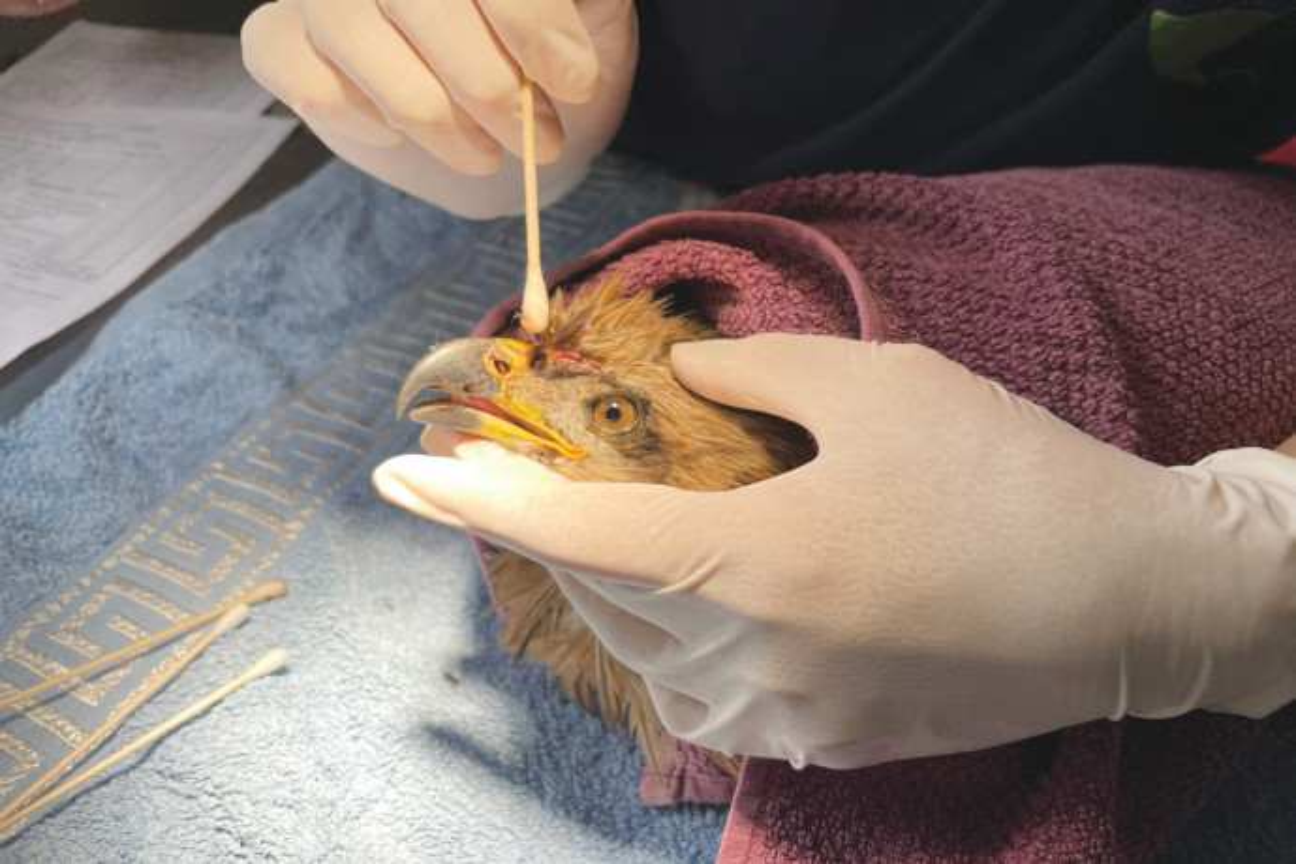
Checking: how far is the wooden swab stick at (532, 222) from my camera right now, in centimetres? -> 34.4 cm
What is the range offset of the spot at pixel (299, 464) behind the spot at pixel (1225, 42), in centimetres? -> 6.5 cm
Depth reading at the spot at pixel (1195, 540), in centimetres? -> 29.6 cm
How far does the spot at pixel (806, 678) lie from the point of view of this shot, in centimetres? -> 28.9 cm
